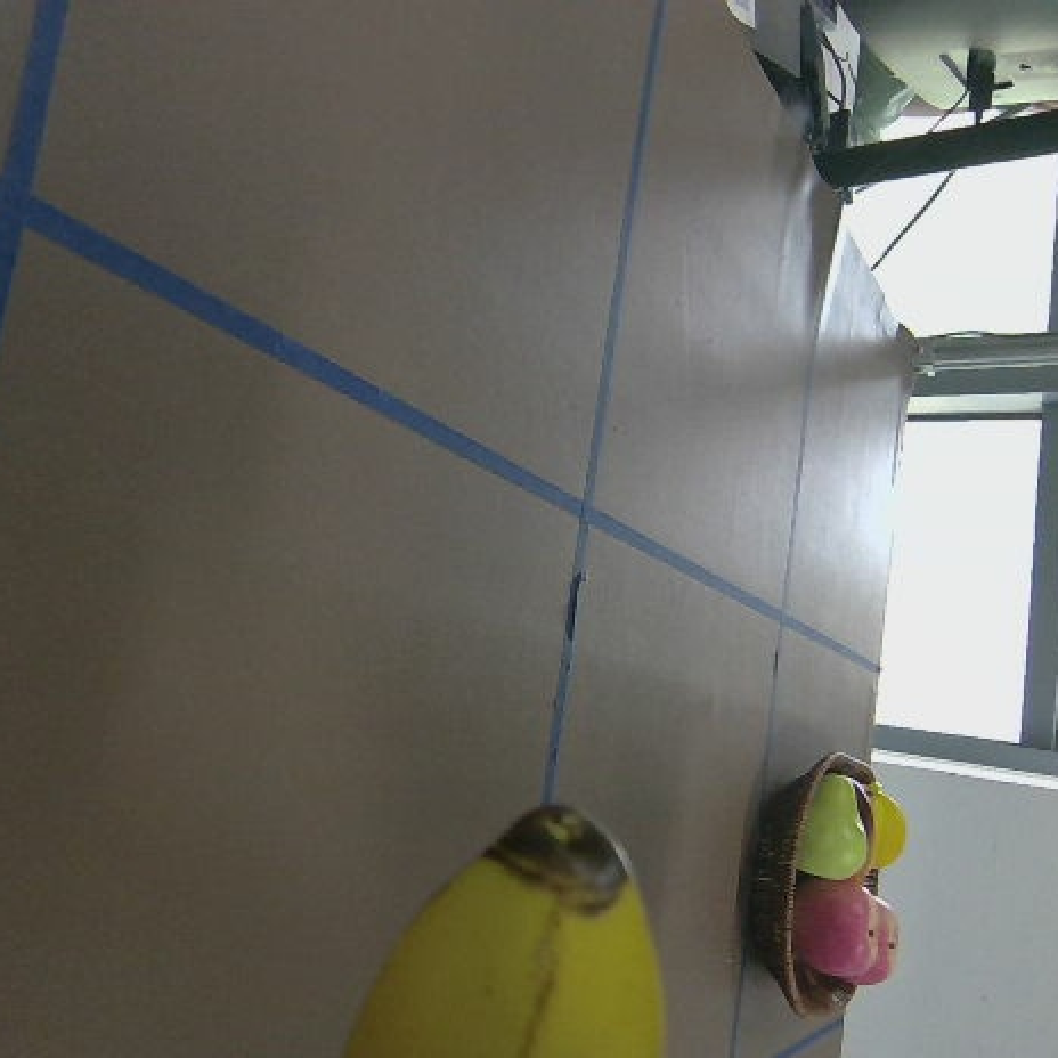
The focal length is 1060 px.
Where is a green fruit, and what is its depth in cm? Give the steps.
Pixel: (835, 837)
Endpoints: (833, 776), (833, 879)
Apparent size = 879 - 776 = 103 px
Physical size ≈ 8.5 cm
Depth = focal length × physical size / apparent size = 1060 × 8.5 / 103 = 87.5 cm
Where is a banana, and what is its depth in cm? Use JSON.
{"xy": [521, 981], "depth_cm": 12.1}
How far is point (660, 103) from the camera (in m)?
0.668
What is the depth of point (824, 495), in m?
1.007
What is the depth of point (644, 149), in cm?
65.4
